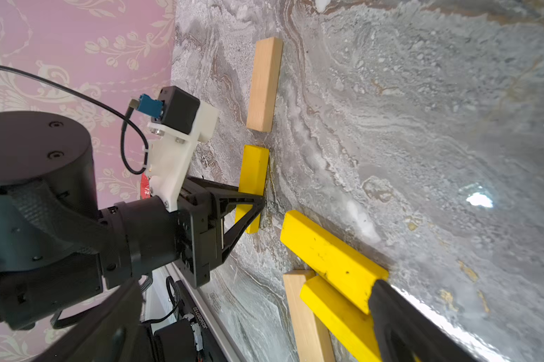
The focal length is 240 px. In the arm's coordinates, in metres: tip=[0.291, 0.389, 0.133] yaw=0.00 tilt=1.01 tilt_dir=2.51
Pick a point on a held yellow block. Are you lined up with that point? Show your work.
Held yellow block: pixel (253, 171)
Where the gripper would land if lowered vertically: (385, 243)
Error right in the image: about -0.129 m
Error up in the image: about 0.048 m
Image right, in the arm's axes = (cos(yaw), sin(yaw)) = (cos(0.00), sin(0.00)) = (1.000, 0.000)
Image up, in the arm's axes = (-sin(yaw), cos(yaw)) = (0.000, 1.000)
Move = error right * image right + error up * image up = -0.129 * (1.000, 0.000) + 0.048 * (0.000, 1.000) = (-0.129, 0.048) m
Goal = tip + move = (0.291, 0.389) + (-0.129, 0.048) = (0.162, 0.437) m
Length of the move = sqrt((-0.129)^2 + 0.048^2) = 0.138 m
Lined up (within 0.02 m)? 0.138 >= 0.02, so no
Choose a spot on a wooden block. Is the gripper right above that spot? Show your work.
Wooden block: pixel (264, 84)
Where the gripper would land if lowered vertically: (385, 243)
Error right in the image: about -0.106 m
Error up in the image: about 0.133 m
Image right, in the arm's axes = (cos(yaw), sin(yaw)) = (cos(0.00), sin(0.00)) = (1.000, 0.000)
Image up, in the arm's axes = (-sin(yaw), cos(yaw)) = (0.000, 1.000)
Move = error right * image right + error up * image up = -0.106 * (1.000, 0.000) + 0.133 * (0.000, 1.000) = (-0.106, 0.133) m
Goal = tip + move = (0.291, 0.389) + (-0.106, 0.133) = (0.185, 0.522) m
Length of the move = sqrt((-0.106)^2 + 0.133^2) = 0.170 m
Lined up (within 0.02 m)? 0.170 >= 0.02, so no
